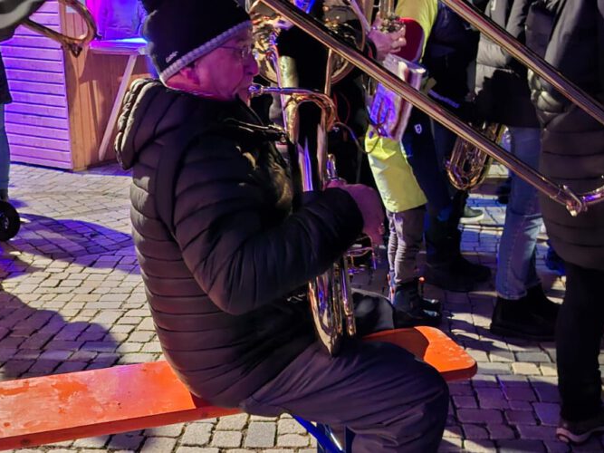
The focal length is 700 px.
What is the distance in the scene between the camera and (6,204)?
554cm

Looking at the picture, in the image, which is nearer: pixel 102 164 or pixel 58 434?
pixel 58 434

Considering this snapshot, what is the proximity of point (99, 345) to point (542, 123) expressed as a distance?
268cm

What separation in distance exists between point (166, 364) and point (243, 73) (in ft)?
3.67

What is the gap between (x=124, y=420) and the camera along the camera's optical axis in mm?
2198

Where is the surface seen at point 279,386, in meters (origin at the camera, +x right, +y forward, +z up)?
(-0.07, 2.10, -0.48)

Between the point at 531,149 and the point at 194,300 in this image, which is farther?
the point at 531,149

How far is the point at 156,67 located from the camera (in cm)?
201

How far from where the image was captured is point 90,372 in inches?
99.1

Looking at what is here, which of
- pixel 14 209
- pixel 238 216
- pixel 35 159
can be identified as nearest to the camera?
pixel 238 216

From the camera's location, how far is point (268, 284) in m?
1.84

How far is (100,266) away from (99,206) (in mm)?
1695

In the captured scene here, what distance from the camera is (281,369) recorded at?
6.88 feet

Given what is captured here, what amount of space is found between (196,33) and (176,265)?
643mm

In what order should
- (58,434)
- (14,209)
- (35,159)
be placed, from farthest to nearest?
(35,159) → (14,209) → (58,434)

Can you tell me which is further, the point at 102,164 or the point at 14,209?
the point at 102,164

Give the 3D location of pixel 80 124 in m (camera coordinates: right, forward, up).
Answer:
(-2.60, 8.20, 1.20)

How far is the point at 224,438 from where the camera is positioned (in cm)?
309

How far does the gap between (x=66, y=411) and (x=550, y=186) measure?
5.37ft

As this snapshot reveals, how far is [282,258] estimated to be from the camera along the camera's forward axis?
6.01 feet

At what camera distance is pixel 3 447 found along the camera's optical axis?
2149mm

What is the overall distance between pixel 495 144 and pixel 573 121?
0.86 meters

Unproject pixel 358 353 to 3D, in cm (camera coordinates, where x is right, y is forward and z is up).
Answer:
(17, 209, -38)
